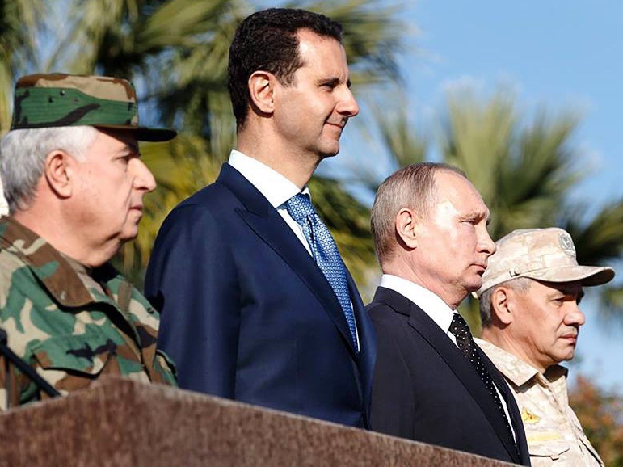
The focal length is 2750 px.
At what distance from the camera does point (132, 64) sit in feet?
60.7

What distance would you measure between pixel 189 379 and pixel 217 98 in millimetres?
12734

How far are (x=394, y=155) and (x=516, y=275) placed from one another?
10.3 metres

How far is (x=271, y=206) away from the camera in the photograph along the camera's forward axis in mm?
6327

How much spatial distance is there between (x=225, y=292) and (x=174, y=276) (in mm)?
120

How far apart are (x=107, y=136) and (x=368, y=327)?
1.61 metres

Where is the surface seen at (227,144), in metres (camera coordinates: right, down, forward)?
(-0.55, -0.59, 18.11)

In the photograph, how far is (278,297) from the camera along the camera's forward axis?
19.3ft

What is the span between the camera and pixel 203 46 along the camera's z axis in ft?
61.3

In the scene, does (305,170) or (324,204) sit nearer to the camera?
(305,170)

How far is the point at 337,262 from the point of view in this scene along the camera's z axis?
6583mm

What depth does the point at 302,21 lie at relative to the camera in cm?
683

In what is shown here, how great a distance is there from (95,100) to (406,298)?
2.66m

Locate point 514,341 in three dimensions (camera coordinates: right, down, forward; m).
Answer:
(0.69, 0.37, 9.39)

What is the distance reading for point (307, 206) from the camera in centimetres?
660

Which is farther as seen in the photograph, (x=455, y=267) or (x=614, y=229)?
(x=614, y=229)

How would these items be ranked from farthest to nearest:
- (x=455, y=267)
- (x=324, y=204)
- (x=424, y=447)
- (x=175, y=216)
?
(x=324, y=204), (x=455, y=267), (x=175, y=216), (x=424, y=447)

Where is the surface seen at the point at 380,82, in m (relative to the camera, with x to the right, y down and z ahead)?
(0.49, -1.06, 19.30)

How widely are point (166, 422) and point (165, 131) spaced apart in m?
1.84

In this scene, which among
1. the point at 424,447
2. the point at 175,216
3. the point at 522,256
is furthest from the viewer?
the point at 522,256

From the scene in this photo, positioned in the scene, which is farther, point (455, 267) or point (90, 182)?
point (455, 267)

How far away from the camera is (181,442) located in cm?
360

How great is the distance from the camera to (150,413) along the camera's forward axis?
3501 millimetres
